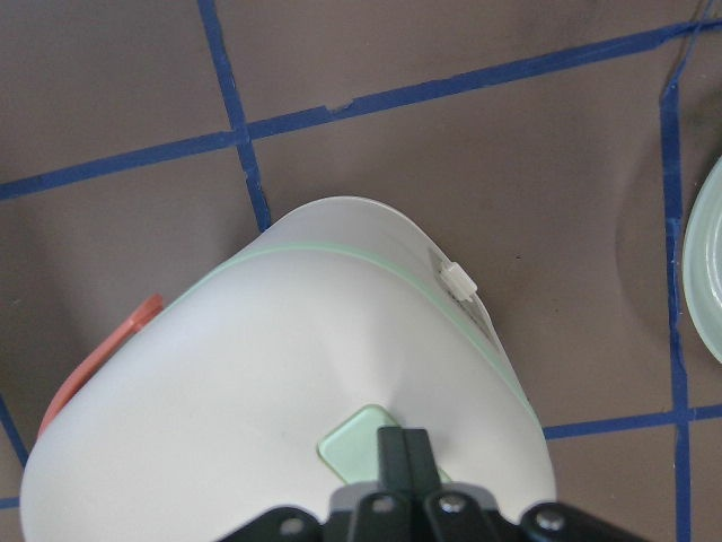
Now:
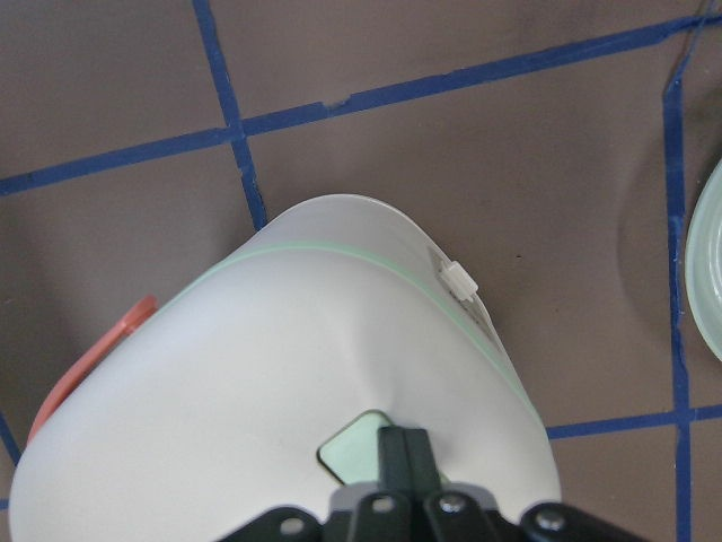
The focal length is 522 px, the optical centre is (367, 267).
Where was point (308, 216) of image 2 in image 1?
[311, 217]
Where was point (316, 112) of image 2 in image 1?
[320, 115]
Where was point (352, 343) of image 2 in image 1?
[353, 339]
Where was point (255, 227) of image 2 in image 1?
[259, 228]
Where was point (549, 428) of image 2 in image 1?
[546, 428]
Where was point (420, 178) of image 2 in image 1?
[421, 181]
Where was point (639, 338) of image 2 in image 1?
[637, 338]
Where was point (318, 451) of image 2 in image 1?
[319, 446]
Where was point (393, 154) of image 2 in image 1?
[394, 157]
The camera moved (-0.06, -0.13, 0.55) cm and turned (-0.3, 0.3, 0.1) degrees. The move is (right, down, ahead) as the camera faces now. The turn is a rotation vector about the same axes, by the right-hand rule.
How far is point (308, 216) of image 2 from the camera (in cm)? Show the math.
Same point in image 1: (311, 217)
Lens distortion: small
With the camera's turn undone = (311, 217) rotated by (0.3, -0.3, -0.1) degrees = (308, 214)
Disparity in y = 214 − 216 = -2 px, too small to triangulate
Depth by eye ≈ 23.6 cm
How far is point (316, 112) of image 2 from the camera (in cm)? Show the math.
Same point in image 1: (320, 115)
Lens distortion: small
With the camera's turn undone = (320, 115) rotated by (0.3, -0.3, -0.1) degrees = (317, 112)
Disparity in x = 317 − 316 = 1 px, too small to triangulate
Depth by eye ≈ 30.0 cm
